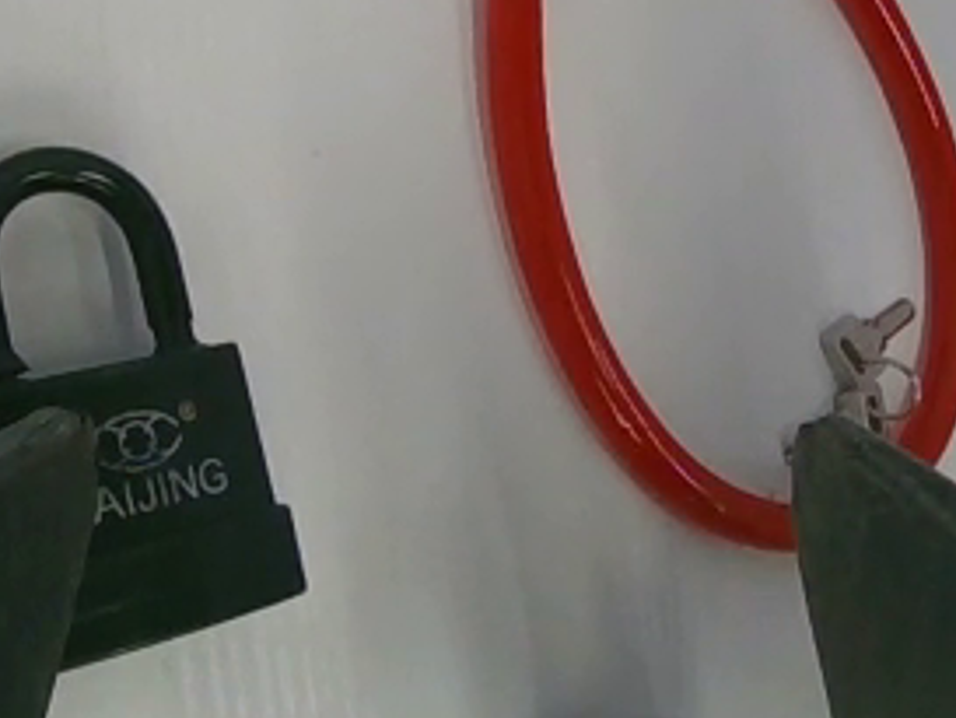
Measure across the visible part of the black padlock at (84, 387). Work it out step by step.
True span ≈ 8.7 cm
Edge pixels: (8, 158), (169, 639)
Apparent span = √((169 - 8)² + (639 - 158)²) = 507 px
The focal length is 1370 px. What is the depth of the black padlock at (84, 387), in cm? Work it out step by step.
Distance from the camera = focal length × true span / apparent span = 1370 × 8.7 / 507 = 23.5 cm
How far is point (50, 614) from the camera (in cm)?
13.7
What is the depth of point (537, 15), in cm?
31.6
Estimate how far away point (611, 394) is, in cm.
31.4
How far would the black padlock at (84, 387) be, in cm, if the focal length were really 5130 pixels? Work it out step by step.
Distance from the camera = focal length × true span / apparent span = 5130 × 8.7 / 507 = 88.0 cm
